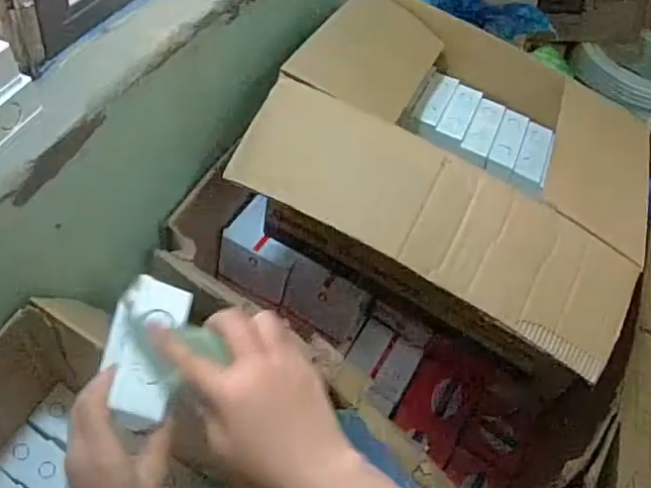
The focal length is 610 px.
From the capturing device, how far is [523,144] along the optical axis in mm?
867

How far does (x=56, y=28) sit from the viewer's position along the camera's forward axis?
53.5 cm

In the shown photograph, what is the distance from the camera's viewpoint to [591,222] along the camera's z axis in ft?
2.180

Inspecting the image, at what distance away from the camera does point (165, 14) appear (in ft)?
2.018

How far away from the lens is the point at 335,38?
76.5cm

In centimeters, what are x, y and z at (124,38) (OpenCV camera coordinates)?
(-19.2, -21.5, 57.6)

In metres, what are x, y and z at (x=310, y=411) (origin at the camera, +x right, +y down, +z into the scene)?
(-0.008, 0.109, 0.390)

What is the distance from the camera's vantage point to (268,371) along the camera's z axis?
1.311ft

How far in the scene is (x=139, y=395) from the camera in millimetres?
399

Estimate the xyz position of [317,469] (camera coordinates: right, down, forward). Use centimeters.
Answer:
(0.0, 13.9, 36.5)

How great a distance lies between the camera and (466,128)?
866 millimetres

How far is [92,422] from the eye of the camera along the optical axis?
1.242ft
